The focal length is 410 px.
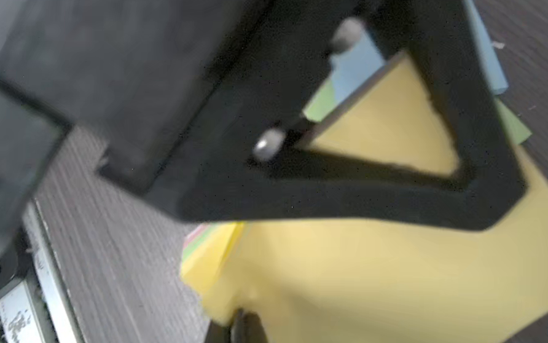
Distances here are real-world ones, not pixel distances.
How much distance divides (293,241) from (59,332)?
0.627 ft

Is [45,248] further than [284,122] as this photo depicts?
Yes

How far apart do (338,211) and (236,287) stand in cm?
3.2

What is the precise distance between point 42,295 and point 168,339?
0.09m

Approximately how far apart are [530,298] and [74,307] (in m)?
0.22

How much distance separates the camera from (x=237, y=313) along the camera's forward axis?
0.10 m

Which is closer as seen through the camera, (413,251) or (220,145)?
(220,145)

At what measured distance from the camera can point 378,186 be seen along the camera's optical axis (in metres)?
0.09

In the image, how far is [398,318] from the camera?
0.364ft

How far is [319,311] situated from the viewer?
0.355ft

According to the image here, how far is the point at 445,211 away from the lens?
95 mm

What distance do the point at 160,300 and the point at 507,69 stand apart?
20.4 centimetres

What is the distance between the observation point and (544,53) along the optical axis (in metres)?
0.20

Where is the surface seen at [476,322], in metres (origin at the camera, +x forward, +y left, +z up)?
(0.114, -0.049, -0.033)

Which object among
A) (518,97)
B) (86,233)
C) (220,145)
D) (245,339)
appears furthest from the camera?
(86,233)

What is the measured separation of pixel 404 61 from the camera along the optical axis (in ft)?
0.28

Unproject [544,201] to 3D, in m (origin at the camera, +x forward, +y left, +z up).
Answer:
(0.106, -0.063, -0.006)

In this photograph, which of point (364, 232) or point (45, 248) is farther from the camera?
point (45, 248)

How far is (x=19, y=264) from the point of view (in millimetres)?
238

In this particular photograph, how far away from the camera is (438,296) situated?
4.33 inches

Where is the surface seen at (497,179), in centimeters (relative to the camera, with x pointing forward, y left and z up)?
(9.5, -4.8, -0.1)

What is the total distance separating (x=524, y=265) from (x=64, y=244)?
0.745ft

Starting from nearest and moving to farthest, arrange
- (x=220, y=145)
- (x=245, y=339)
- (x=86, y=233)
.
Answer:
(x=220, y=145) → (x=245, y=339) → (x=86, y=233)
